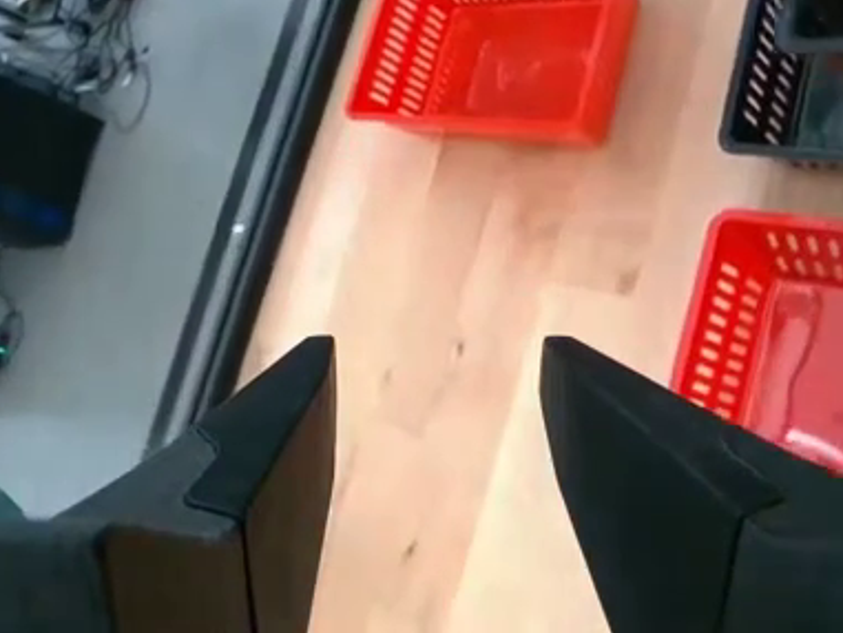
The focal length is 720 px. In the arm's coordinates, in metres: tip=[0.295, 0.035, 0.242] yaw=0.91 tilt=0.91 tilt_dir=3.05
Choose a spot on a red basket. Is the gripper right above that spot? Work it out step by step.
Red basket: at (503, 25)
Spot straight below the gripper: (737, 469)
Gap right in the picture ≈ -0.087 m
Gap up in the picture ≈ 0.265 m
Picture right, in the arm's axes = (cos(yaw), sin(yaw)) = (cos(0.91), sin(0.91)) = (0.614, 0.790)
Picture up, in the arm's axes = (-sin(yaw), cos(yaw)) = (-0.790, 0.614)
Move = gap right · picture right + gap up · picture up = -0.087 · (0.614, 0.790) + 0.265 · (-0.790, 0.614) = (-0.263, 0.094) m
Goal = tip + move = (0.295, 0.035) + (-0.263, 0.094) = (0.032, 0.129) m
Distance to move = √((-0.263)² + 0.094²) = 0.279 m
Lined up (within 0.02 m)? 0.279 ≥ 0.02, so no
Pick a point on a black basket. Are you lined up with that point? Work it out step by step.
Black basket: at (802, 118)
Spot straight below the gripper: (737, 469)
Gap right in the picture ≈ 0.053 m
Gap up in the picture ≈ 0.148 m
Picture right, in the arm's axes = (cos(yaw), sin(yaw)) = (cos(0.91), sin(0.91)) = (0.614, 0.790)
Picture up, in the arm's axes = (-sin(yaw), cos(yaw)) = (-0.790, 0.614)
Move = gap right · picture right + gap up · picture up = 0.053 · (0.614, 0.790) + 0.148 · (-0.790, 0.614) = (-0.084, 0.133) m
Goal = tip + move = (0.295, 0.035) + (-0.084, 0.133) = (0.211, 0.168) m
Distance to move = √((-0.084)² + 0.133²) = 0.157 m
Lined up (within 0.02 m)? 0.157 ≥ 0.02, so no
